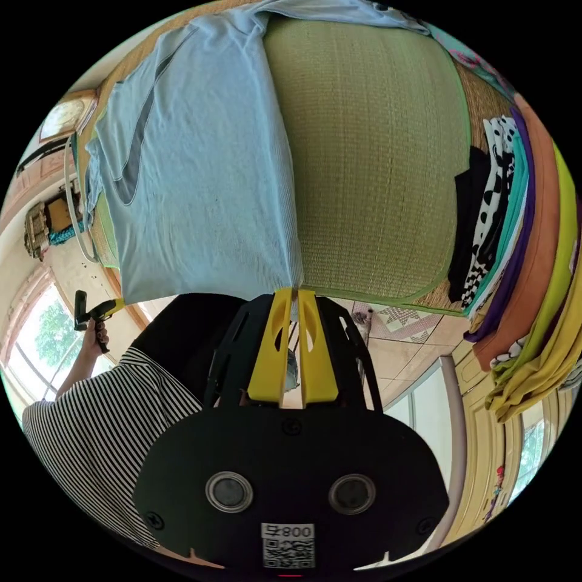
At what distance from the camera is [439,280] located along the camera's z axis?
0.217m

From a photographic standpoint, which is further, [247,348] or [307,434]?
[247,348]

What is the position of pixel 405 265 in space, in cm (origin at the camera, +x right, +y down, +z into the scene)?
(18.0, -4.9, 22.6)

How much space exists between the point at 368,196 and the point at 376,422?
0.242m

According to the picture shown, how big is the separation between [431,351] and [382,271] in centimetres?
143.8

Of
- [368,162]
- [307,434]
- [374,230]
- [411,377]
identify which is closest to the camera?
[307,434]

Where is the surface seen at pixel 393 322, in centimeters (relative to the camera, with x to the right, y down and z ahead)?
(71.9, 17.8, 103.7)

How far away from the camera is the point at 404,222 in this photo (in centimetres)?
19.2

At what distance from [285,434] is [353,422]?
2.3 centimetres

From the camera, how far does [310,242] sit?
0.252 m

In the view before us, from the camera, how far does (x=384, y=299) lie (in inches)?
10.77

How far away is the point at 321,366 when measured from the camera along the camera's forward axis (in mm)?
70

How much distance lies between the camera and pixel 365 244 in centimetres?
22.9

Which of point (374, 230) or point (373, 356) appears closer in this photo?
point (374, 230)

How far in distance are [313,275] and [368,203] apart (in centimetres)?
14.3

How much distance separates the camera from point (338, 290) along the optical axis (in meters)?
0.284

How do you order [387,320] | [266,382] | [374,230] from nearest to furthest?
1. [266,382]
2. [374,230]
3. [387,320]

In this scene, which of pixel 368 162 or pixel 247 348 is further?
pixel 368 162

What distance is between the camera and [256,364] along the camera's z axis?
70 mm

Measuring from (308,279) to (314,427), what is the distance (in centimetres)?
25.1

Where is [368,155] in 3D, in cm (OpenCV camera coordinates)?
(10.0, -18.0, 15.8)

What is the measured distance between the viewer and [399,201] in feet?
0.587

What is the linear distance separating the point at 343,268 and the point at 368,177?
0.464ft
